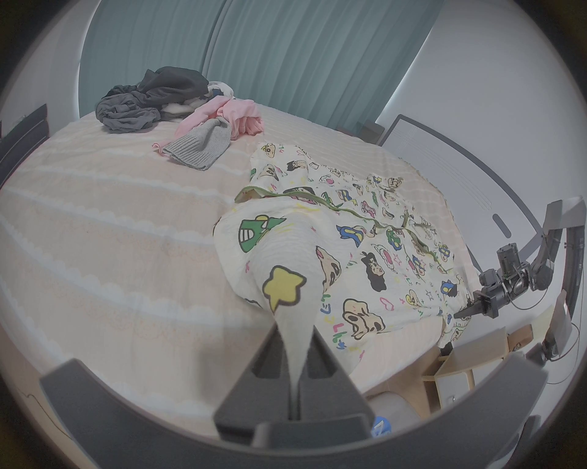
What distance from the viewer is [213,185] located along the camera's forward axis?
21.3 centimetres

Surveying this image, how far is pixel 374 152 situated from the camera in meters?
0.832

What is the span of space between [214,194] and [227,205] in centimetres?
2.8

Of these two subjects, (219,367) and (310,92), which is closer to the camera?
(219,367)

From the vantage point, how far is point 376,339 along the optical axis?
151mm

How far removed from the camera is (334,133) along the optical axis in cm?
102.9

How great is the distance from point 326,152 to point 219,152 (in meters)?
0.424

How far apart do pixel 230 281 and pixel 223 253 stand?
26 mm

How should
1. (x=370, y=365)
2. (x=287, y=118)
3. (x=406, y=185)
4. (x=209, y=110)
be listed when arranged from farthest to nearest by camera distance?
1. (x=287, y=118)
2. (x=406, y=185)
3. (x=209, y=110)
4. (x=370, y=365)

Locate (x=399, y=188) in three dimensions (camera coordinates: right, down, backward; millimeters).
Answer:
(476, -206, -612)

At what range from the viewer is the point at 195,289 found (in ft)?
0.397

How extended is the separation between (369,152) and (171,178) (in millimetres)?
994

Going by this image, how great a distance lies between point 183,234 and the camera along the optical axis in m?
0.149

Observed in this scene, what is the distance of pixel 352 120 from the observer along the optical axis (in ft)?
4.752

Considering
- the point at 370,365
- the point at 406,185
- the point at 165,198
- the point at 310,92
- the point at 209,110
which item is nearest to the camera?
the point at 370,365

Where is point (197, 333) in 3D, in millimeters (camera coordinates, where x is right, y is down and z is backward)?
(-75, 78, -100)

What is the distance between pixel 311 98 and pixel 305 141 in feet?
3.562

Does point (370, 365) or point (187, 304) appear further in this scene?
point (370, 365)

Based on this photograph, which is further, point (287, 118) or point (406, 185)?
point (287, 118)

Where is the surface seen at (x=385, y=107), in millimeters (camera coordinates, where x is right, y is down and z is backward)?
(980, -1337, -1241)

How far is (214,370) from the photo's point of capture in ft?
0.291

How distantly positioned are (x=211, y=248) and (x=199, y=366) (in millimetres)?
107

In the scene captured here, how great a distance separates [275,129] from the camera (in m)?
0.544
